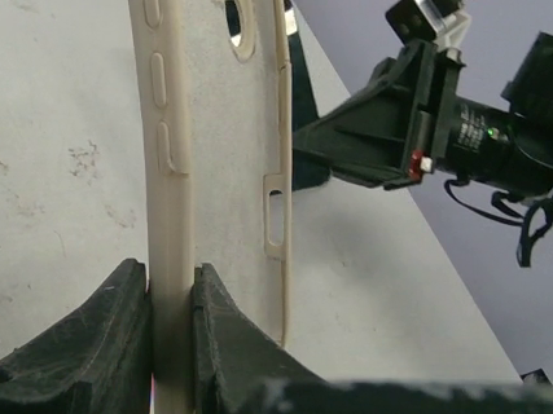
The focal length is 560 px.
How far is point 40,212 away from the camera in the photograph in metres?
0.323

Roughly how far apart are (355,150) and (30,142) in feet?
0.725

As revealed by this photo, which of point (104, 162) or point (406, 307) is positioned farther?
point (406, 307)

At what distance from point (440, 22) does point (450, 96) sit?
2.64 inches

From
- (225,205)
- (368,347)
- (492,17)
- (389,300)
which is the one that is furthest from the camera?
(492,17)

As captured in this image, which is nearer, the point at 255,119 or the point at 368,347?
the point at 255,119

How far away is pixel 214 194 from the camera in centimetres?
14.8

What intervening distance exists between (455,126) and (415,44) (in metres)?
0.064

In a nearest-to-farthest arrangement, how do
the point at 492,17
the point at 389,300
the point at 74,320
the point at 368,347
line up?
the point at 74,320, the point at 368,347, the point at 389,300, the point at 492,17

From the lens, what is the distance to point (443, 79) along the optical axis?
40.9cm

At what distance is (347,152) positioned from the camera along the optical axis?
0.403 m

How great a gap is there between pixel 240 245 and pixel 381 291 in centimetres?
45.1

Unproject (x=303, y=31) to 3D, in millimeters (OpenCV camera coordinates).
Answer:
(36, -252, 821)

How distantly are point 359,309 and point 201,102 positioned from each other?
433 millimetres

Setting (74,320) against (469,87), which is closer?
(74,320)

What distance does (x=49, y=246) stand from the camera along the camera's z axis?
1.037 ft

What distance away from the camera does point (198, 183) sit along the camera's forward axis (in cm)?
14.0

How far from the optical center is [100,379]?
72 mm

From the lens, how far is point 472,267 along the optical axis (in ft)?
2.669

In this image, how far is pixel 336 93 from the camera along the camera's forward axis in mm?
781

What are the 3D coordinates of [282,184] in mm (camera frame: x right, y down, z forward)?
(1, -7, 183)

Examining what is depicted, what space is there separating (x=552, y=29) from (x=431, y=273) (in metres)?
0.333

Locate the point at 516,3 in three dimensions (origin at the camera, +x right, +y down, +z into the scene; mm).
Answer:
(296, -256, 753)
